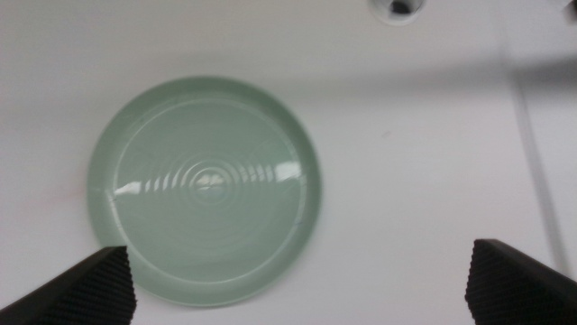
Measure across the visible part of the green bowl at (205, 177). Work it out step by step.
Physical size ≈ 18.7 cm
Edges: (129, 103), (280, 275)
Size in pixels = √((280 − 129)² + (275 − 103)²) = 229 px
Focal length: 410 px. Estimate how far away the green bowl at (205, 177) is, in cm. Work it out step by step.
Depth = focal length × physical size / size in pixels = 410 × 18.7 / 229 = 33.5 cm
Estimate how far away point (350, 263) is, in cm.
33.3
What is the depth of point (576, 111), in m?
0.37
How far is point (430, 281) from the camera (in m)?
0.33
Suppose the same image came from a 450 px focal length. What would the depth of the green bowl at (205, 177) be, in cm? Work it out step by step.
Depth = focal length × physical size / size in pixels = 450 × 18.7 / 229 = 36.7 cm
